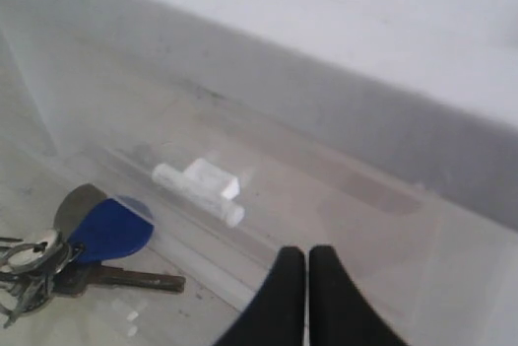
### Tell me the sideways offset of the round blue fob at pixel column 109, row 229 relative to the end effector. (Unit: cm)
14.3 to the left

### gripper pushed 10 centimetres where it points... still short of the round blue fob at pixel column 109, row 229?
Yes

